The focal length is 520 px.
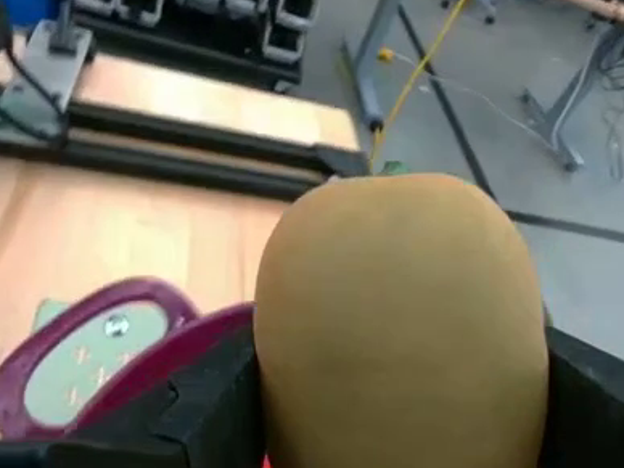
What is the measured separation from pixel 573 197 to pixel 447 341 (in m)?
2.633

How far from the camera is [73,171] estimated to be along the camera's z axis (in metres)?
0.485

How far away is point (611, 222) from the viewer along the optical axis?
2351mm

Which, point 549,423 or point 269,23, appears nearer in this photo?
point 549,423

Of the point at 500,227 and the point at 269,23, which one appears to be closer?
the point at 500,227

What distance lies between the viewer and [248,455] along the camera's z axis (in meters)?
0.083

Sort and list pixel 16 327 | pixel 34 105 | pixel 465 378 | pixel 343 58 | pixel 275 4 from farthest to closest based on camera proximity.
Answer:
pixel 343 58, pixel 275 4, pixel 34 105, pixel 16 327, pixel 465 378

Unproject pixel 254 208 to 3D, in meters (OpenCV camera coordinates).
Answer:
(-0.056, -0.025, 0.526)

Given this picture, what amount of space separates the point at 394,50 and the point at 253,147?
102.38 inches

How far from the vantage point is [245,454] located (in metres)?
0.082

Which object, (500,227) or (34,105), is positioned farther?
(34,105)

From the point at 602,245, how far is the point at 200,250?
222.9cm

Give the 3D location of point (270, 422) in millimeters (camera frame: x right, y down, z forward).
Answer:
(-7, 31, 87)

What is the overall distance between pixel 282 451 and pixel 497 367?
0.037 meters

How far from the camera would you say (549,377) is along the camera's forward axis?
8.3 centimetres

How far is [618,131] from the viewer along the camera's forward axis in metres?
3.137

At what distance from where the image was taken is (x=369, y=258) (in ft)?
0.269

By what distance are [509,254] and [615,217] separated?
8.831 feet

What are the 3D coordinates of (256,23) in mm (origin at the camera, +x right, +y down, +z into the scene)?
(-230, -884, 2235)

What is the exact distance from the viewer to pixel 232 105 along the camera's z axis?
622 mm

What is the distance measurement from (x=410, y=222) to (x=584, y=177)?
2848 millimetres

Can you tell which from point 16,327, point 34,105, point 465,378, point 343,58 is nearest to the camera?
point 465,378

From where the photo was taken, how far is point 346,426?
8.0 cm
